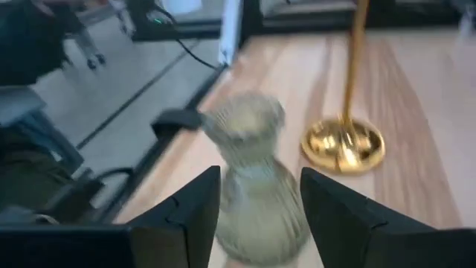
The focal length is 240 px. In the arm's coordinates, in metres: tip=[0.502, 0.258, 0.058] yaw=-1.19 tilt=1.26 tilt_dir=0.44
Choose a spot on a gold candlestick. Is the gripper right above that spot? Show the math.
Gold candlestick: pixel (343, 145)
Going straight down, the gripper lands at: (273, 233)
Gap right in the image ≈ 0.061 m
Gap up in the image ≈ 0.066 m
Image right, in the arm's axes = (cos(yaw), sin(yaw)) = (cos(-1.19), sin(-1.19)) = (0.372, -0.928)
Image up, in the arm's axes = (-sin(yaw), cos(yaw)) = (0.928, 0.372)
Move = gap right × image right + gap up × image up = 0.061 × (0.372, -0.928) + 0.066 × (0.928, 0.372) = (0.084, -0.032) m
New position = tip + move = (0.502, 0.258) + (0.084, -0.032) = (0.586, 0.226) m
Distance to move = √(0.084² + (-0.032)²) = 0.090 m
Lined up (within 0.02 m)? 0.090 ≥ 0.02, so no
